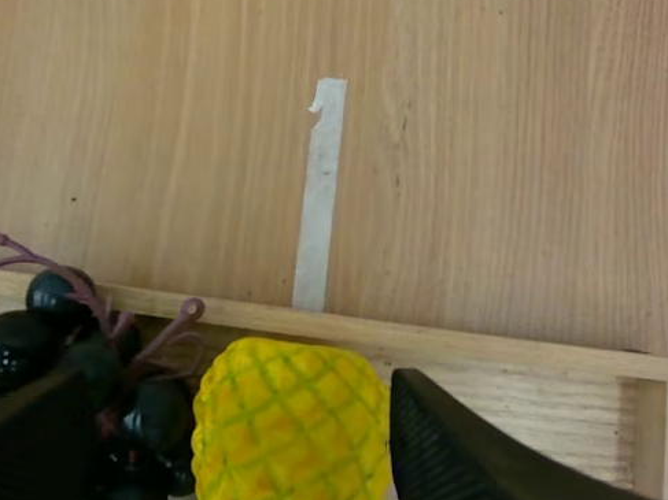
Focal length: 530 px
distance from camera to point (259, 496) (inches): 5
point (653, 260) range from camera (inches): 8
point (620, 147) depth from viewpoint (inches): 9
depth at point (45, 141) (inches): 8
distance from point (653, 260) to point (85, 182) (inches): 9
